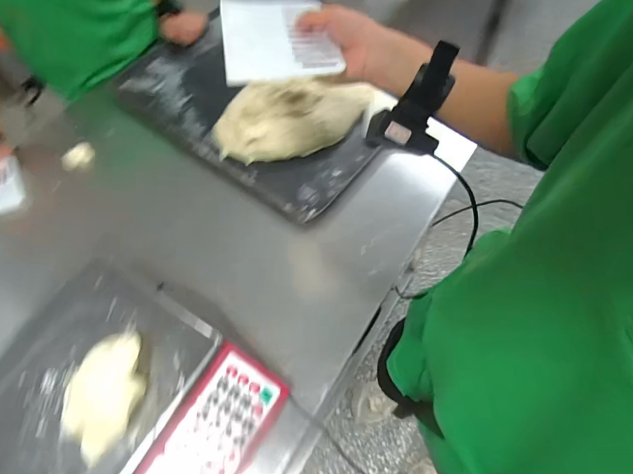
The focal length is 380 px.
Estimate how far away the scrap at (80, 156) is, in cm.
74.6
